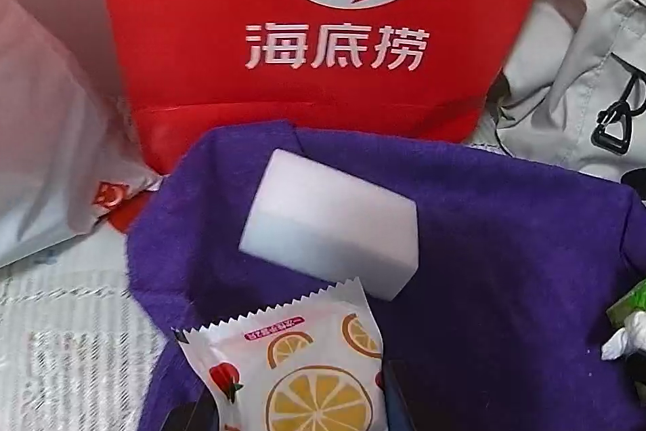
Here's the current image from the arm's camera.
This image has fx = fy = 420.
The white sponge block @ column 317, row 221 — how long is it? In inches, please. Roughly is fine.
Somewhere around 3 in.
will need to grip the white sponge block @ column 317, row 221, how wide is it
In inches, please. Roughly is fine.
Around 2 in, I'd say.
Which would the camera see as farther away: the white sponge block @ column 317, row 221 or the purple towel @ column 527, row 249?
The purple towel is further.
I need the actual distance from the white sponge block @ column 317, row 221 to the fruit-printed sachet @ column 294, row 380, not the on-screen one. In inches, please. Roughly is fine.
Straight line: 4 in.
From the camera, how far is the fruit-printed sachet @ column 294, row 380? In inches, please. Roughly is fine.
That's 4 in.
